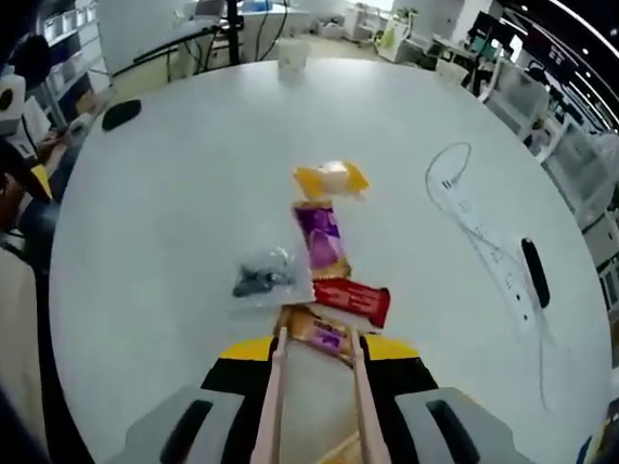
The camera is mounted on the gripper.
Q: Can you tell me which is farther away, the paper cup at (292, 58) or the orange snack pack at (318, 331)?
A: paper cup
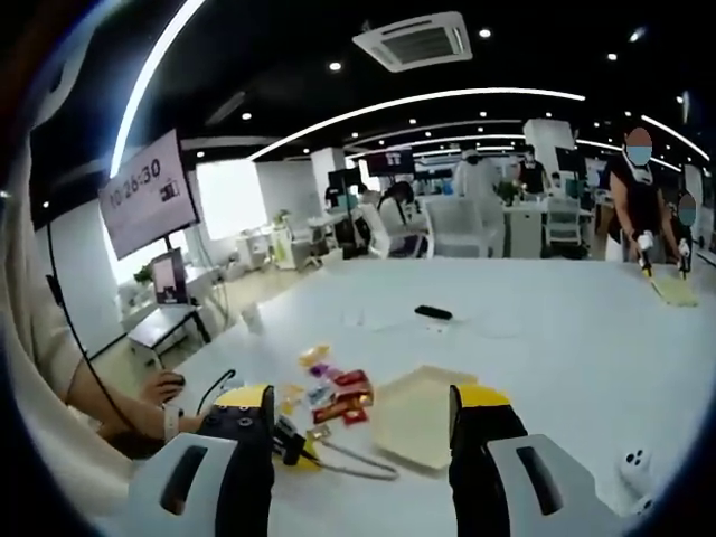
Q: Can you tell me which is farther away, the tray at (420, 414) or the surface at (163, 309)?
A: surface at (163, 309)
